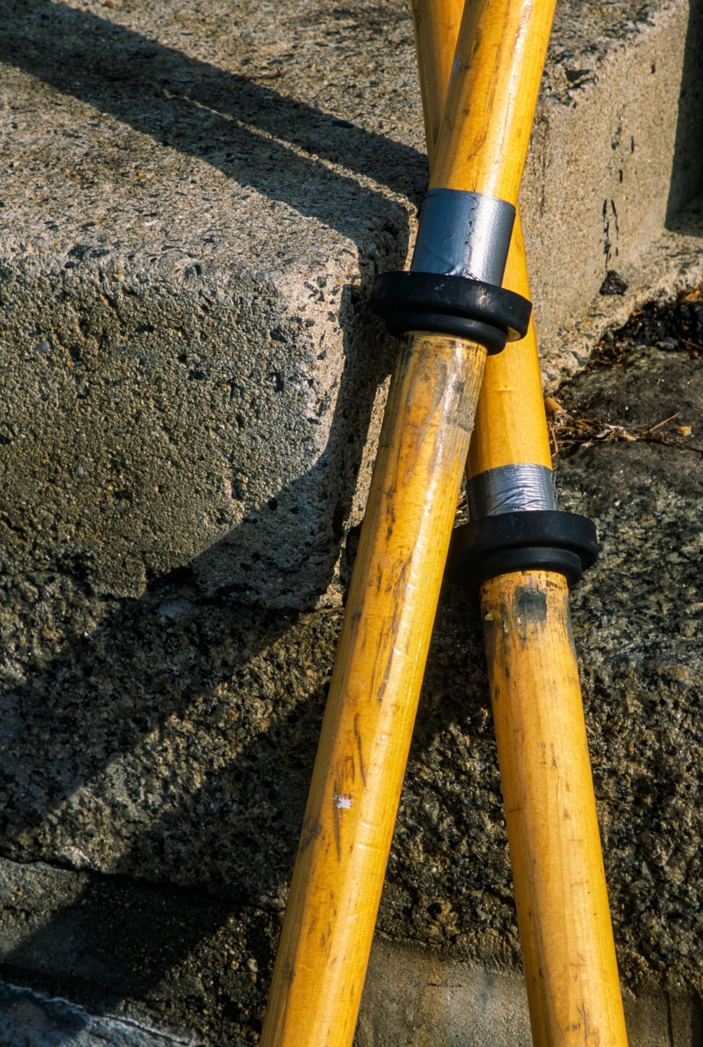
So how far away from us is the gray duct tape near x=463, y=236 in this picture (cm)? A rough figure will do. The gray duct tape near x=463, y=236 sits about 64 cm away.
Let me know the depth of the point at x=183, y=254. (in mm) Estimated at 681 mm.
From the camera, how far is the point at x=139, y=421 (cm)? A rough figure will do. Estimated at 70 cm.
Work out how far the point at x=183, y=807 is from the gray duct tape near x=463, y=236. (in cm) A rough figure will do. Somewhere around 41 cm.
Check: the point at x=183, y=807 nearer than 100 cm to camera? yes
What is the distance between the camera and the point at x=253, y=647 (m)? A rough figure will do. Estimated at 0.76 m.
